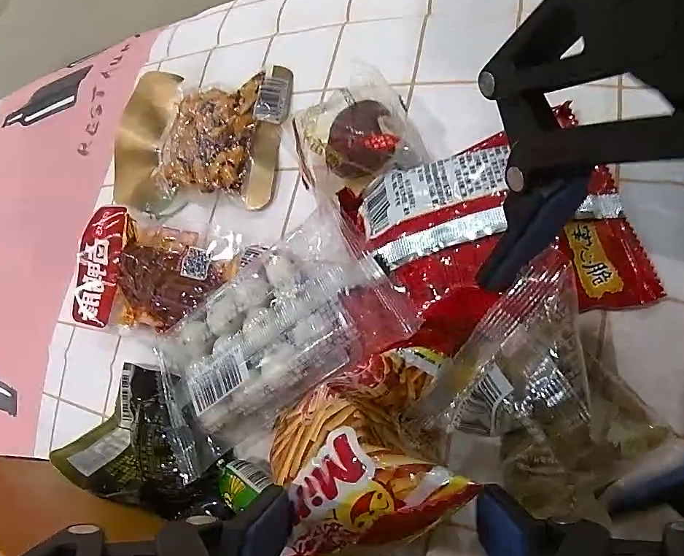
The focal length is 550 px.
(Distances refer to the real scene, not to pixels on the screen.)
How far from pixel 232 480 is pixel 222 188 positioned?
14.3 cm

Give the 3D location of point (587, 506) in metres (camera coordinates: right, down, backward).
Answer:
(0.082, 0.074, -0.157)

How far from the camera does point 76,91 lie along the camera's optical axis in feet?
1.32

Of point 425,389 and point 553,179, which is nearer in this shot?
point 553,179

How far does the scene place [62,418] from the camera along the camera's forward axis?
0.962 feet

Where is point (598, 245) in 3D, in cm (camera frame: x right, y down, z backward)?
(9.2, -1.4, -18.3)

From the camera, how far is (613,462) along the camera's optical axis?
0.508ft

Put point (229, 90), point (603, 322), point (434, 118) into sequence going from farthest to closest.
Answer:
point (229, 90) > point (434, 118) > point (603, 322)

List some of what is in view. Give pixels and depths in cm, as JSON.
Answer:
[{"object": "tablecloth", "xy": [37, 187], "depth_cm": 38.7}, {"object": "green pack", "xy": [146, 450], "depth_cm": 22.3}, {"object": "chip bag", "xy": [372, 487], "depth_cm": 14.1}]

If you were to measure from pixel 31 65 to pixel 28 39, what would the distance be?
0.08m

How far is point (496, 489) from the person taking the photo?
0.13m

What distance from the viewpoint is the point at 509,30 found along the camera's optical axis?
0.770ft

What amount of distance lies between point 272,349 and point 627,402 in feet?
0.42

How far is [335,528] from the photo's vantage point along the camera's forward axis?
14.2 centimetres

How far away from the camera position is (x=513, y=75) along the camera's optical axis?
147 mm

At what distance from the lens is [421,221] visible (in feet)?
0.68

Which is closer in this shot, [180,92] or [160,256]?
[160,256]

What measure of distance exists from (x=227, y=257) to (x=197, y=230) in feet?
0.13
